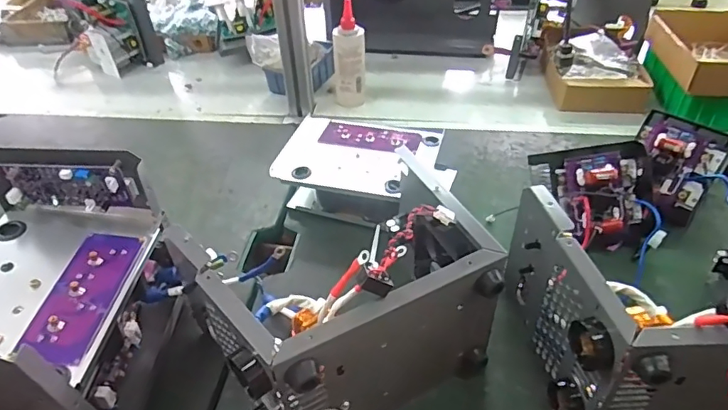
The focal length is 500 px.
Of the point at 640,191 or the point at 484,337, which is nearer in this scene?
the point at 484,337

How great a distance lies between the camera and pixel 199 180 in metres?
0.748

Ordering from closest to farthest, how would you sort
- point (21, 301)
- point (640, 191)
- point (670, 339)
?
1. point (670, 339)
2. point (21, 301)
3. point (640, 191)

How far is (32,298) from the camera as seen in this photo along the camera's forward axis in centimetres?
42.4

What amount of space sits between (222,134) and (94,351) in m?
0.512

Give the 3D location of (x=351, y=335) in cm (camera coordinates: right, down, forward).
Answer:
(-0.9, 9.6, 37.1)

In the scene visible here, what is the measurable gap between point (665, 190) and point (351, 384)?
47.7cm

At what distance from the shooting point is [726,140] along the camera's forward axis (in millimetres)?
597

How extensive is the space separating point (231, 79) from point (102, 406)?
73.5 centimetres

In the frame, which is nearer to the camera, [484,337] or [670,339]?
[670,339]

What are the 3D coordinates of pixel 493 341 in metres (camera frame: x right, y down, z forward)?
(0.132, 0.139, 0.515)

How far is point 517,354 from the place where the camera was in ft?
1.658

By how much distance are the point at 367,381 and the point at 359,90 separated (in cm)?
56.5

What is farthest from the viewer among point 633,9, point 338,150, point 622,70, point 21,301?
point 633,9

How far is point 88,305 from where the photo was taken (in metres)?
0.419

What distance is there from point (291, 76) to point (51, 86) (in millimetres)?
585

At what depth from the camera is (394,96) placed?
93.8 cm

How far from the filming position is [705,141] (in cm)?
60.8

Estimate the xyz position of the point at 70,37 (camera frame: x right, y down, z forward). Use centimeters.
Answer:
(-66.8, -38.1, 114.6)

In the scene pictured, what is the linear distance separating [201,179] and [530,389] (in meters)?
0.530

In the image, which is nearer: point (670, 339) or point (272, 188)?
point (670, 339)

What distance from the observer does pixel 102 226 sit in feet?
1.635

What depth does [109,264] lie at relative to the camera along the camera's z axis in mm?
455
